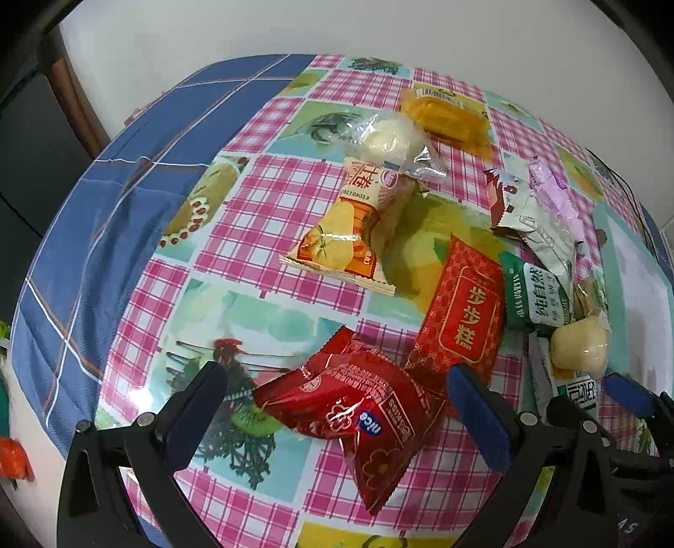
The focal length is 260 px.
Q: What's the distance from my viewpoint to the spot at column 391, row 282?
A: 16.4 centimeters
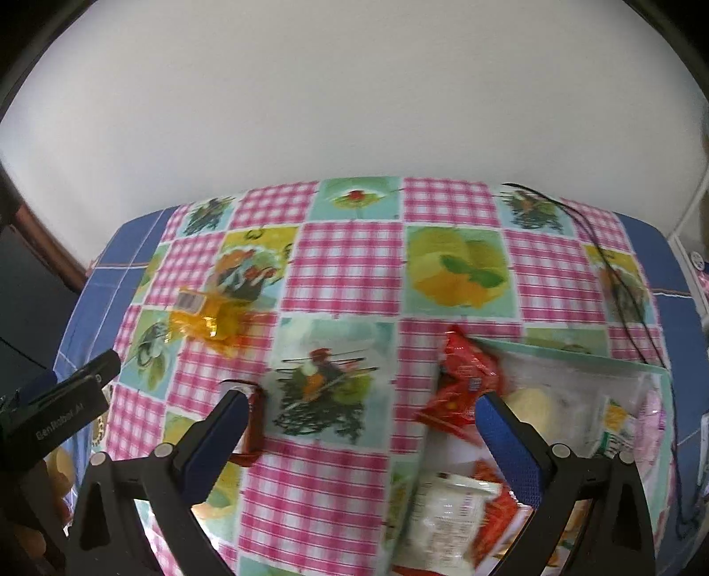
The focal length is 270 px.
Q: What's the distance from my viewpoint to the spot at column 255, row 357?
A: 25.6 centimeters
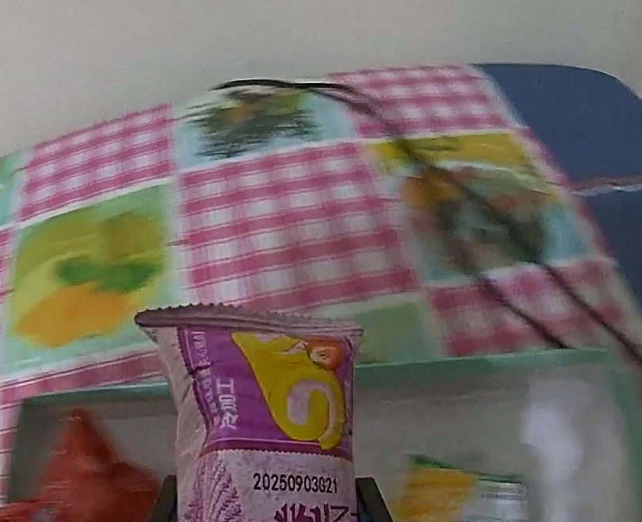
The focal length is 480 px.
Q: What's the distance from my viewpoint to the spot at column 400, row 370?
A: 20.2 centimeters
